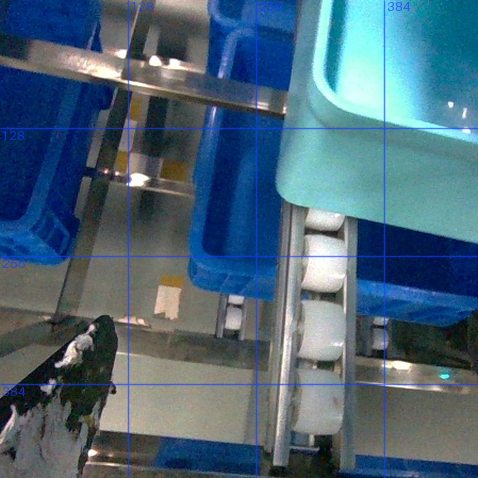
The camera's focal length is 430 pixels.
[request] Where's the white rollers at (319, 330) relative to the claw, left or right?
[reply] Right
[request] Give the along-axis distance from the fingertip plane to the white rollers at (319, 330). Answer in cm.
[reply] ~9.0 cm
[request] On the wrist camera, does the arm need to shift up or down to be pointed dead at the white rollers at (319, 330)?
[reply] Down
